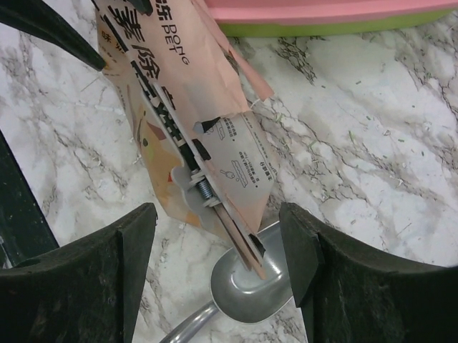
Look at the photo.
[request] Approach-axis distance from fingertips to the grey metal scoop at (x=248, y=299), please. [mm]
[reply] 11 millimetres
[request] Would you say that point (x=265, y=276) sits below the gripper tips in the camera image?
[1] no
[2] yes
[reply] [2] yes
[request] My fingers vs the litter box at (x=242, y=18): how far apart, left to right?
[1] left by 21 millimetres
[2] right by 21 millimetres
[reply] [2] right by 21 millimetres
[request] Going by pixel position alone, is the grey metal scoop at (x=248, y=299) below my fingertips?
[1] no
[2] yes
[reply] [2] yes
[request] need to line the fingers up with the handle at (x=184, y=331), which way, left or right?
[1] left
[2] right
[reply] [1] left
